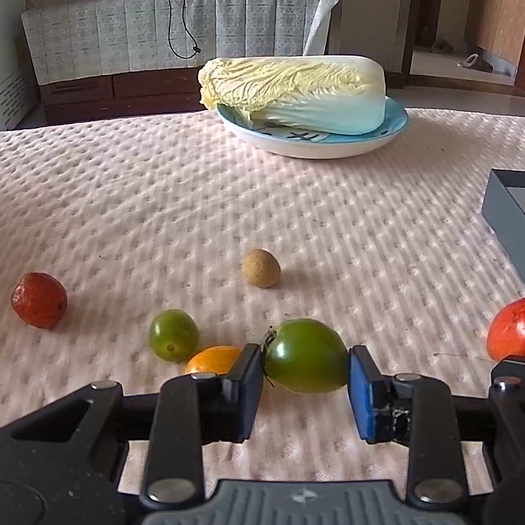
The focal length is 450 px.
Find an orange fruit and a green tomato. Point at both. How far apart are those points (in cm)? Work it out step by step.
Orange fruit: pixel (218, 358), depth ≈ 20.3 cm
Green tomato: pixel (305, 355), depth ≈ 14.6 cm
Difference across the image ≈ 4.3 cm
Depth difference = 20.3 - 14.6 = 5.7 cm
Total distance = sqrt(difference across the image^2 + depth difference^2) = sqrt(4.3^2 + 5.7^2) = 7.1 cm
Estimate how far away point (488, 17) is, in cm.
286.8
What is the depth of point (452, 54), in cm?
307.1
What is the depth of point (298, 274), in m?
0.293
